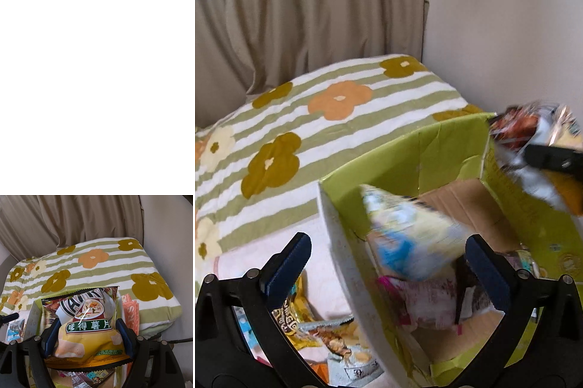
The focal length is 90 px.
1. What is the depth value of the yellow chip bag near (87, 324)?
A: 3.0 inches B: 2.0 inches C: 0.8 inches D: 1.3 inches
A
2. Given 48 inches, is the surface at (86, 271) nearer the camera than that?
A: No B: Yes
B
3. Which is at less depth: the surface at (61, 320) or the surface at (44, 353)?
A: the surface at (61, 320) B: the surface at (44, 353)
B
